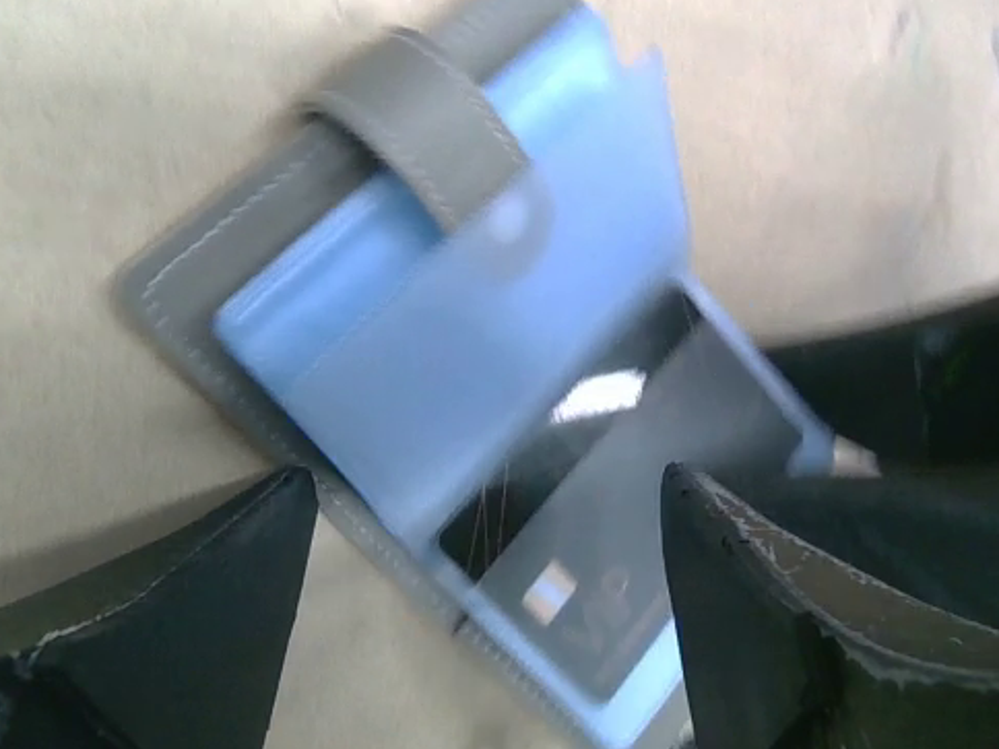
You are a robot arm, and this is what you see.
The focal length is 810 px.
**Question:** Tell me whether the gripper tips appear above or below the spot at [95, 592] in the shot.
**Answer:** Above.

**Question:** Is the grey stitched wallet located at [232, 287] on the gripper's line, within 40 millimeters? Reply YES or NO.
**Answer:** NO.

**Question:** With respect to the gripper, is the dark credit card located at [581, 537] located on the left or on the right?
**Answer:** Right.

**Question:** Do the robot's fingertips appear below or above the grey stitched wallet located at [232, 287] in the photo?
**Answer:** Below.

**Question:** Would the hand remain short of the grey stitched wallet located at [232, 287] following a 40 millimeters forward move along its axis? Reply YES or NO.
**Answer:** NO.

